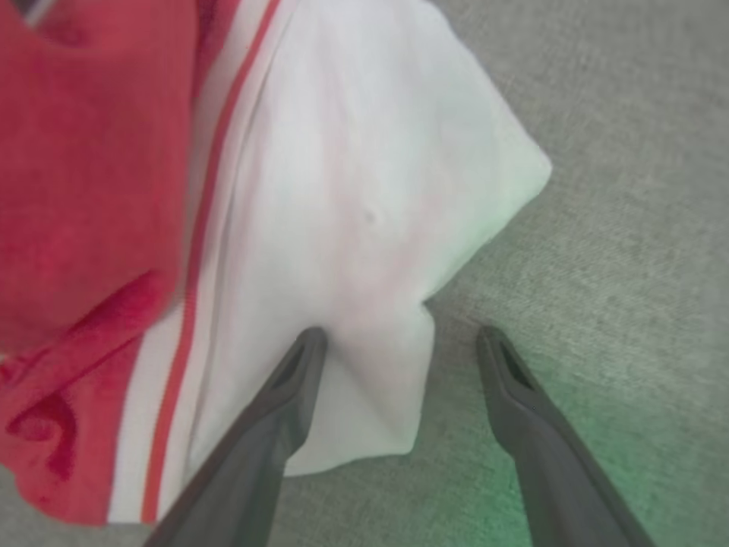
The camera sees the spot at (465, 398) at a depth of one hundred five millimetres.
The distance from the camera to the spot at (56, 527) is one hundred eleven millimetres.
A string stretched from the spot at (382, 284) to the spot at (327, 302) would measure seventeen millimetres.
